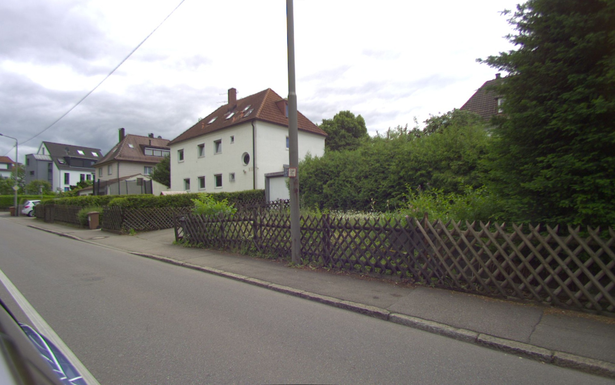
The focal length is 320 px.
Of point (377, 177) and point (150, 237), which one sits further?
point (150, 237)

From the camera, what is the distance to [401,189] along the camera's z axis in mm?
9790

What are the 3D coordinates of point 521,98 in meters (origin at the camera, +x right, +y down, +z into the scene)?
(3.30, -1.35, 4.81)

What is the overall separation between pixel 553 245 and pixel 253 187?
2086 cm

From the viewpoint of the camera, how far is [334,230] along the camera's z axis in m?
6.41

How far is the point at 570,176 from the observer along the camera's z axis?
4031 millimetres

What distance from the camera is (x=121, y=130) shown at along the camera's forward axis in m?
46.7

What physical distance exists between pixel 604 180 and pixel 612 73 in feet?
3.96

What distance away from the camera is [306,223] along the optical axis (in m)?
6.95

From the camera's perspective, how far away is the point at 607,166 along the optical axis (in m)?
3.94

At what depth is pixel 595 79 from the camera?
12.7 feet

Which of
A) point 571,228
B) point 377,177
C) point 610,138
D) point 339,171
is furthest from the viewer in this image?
point 339,171

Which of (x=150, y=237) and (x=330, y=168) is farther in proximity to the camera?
(x=150, y=237)

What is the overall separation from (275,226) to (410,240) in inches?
120

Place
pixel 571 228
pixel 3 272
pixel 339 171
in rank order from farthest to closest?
pixel 339 171, pixel 3 272, pixel 571 228

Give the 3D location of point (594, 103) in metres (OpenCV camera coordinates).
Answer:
(3.51, -1.02, 3.83)

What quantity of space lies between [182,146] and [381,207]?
25307 mm

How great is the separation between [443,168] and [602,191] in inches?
205

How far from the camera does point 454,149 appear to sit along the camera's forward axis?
890 cm

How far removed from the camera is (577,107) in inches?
156

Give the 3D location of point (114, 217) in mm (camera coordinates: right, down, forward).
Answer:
(-8938, 1172, 15166)

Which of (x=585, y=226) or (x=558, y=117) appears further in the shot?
(x=558, y=117)

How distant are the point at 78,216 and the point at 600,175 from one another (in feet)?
68.2
